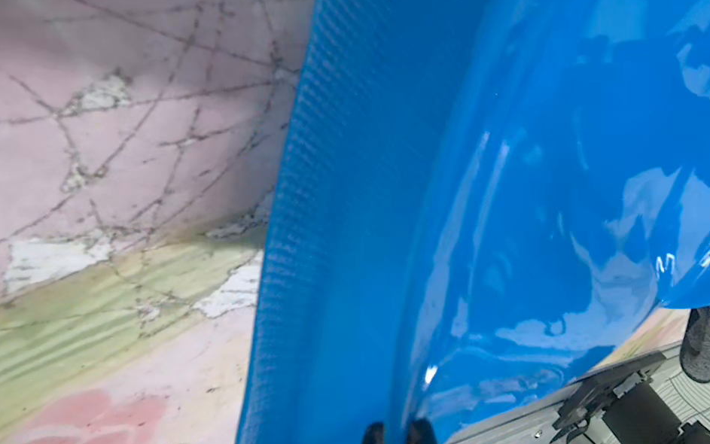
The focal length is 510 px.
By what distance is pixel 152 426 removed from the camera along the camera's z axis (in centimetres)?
18.1

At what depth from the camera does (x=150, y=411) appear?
0.17m

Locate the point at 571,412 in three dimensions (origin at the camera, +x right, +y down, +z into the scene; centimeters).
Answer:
(21.3, 17.2, 49.8)

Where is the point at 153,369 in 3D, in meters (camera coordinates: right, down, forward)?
(-0.058, 0.040, 0.161)

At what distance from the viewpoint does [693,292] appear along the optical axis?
23.1cm

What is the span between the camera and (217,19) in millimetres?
95

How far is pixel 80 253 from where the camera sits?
11.9cm

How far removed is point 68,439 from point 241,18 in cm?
13.3

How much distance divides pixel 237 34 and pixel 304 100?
0.060 ft

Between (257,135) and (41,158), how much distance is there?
1.61 inches

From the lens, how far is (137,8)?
88 mm

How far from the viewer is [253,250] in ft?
0.47

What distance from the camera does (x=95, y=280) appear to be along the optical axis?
0.13 meters

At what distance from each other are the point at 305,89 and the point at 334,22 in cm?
1.4

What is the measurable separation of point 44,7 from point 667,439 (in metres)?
0.59

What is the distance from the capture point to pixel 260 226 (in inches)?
5.47

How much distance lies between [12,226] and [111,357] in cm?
5.2

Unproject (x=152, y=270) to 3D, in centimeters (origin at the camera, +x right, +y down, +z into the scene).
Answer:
(-4.9, 1.0, 13.2)
